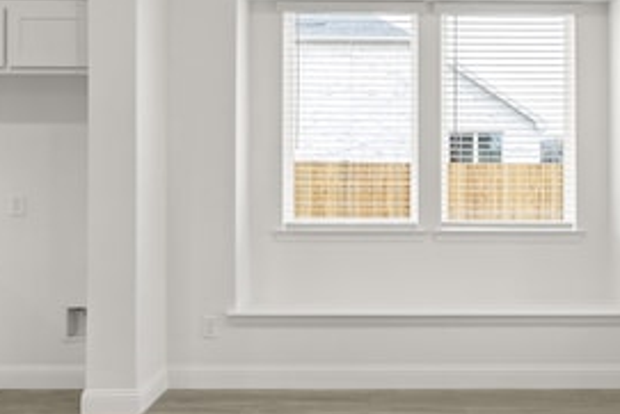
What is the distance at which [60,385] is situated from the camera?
17.7ft

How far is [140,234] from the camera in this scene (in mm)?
4771

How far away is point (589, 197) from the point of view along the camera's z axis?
5231mm

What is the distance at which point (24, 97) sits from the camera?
5.30 metres

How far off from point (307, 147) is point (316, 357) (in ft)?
4.21

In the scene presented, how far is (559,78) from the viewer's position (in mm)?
5228

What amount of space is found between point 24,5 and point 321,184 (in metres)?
1.97

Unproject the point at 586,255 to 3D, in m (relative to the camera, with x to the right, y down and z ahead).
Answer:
(1.73, 0.30, 5.25)

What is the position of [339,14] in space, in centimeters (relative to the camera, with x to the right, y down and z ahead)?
(19, -120, 534)

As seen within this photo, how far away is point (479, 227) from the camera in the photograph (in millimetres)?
5312

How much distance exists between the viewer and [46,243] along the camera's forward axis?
5359 millimetres

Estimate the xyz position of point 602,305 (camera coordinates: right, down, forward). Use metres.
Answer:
(1.81, 0.61, 5.18)

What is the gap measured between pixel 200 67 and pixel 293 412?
204 cm

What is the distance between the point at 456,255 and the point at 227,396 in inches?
62.6

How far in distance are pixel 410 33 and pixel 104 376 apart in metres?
2.64

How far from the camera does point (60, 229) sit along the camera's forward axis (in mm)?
5347

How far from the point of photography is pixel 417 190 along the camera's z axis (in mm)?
5347

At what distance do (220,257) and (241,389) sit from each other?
2.56ft
